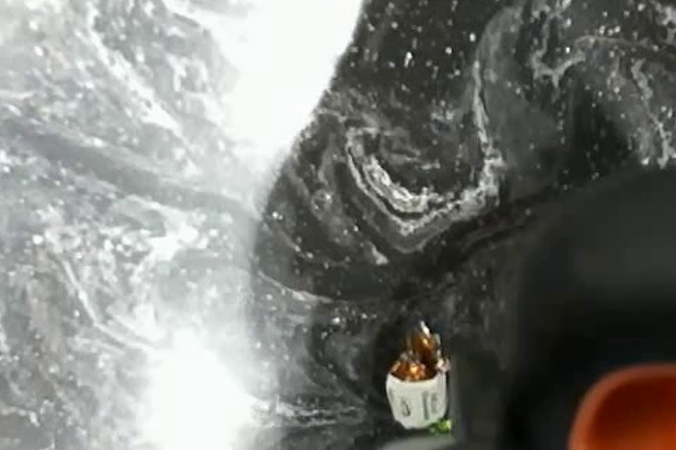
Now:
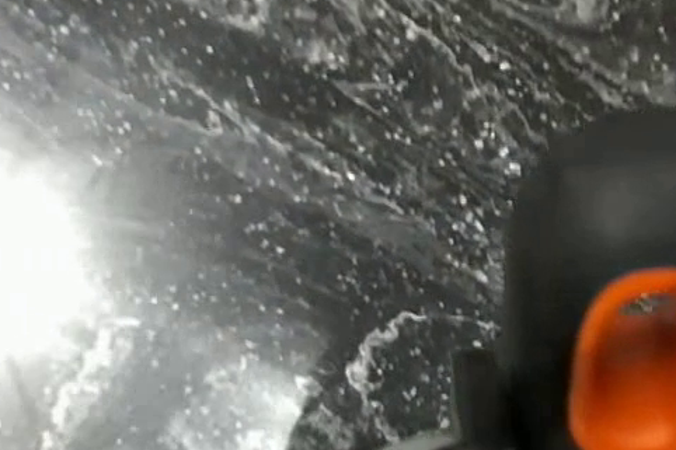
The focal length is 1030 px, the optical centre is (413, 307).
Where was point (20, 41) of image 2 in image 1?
out of view
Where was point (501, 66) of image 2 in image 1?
out of view
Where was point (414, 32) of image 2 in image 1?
out of view
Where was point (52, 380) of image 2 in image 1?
out of view
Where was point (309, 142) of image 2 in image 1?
out of view
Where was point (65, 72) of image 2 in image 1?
out of view
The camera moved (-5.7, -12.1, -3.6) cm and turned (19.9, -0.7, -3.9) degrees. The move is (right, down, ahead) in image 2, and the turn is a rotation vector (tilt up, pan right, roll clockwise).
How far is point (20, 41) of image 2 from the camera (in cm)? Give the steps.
Match in image 1: out of view, so can't triangulate
Depth by eye ≈ 27.1 cm
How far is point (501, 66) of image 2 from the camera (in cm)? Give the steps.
Match in image 1: out of view, so can't triangulate
Depth by eye ≈ 28.3 cm
